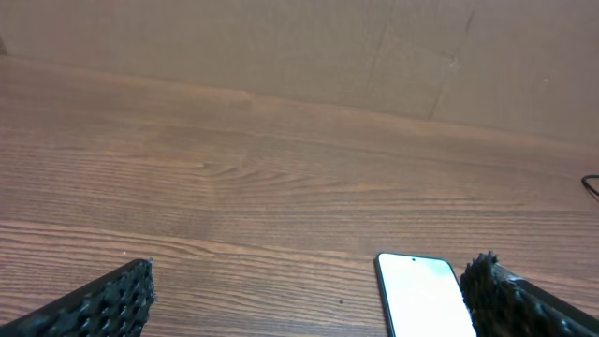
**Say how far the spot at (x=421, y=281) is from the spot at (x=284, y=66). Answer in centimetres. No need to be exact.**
44 cm

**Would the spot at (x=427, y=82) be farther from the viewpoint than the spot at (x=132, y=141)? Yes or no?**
yes

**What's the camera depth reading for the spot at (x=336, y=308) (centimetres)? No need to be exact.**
25 cm

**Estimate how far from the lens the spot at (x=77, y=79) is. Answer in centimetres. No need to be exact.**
52 cm

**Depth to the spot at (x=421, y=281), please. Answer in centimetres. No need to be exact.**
28 cm

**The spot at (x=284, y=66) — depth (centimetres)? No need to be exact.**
57 cm

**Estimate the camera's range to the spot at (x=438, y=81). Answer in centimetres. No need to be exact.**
59 cm

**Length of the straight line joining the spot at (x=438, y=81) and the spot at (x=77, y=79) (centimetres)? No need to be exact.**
66 cm

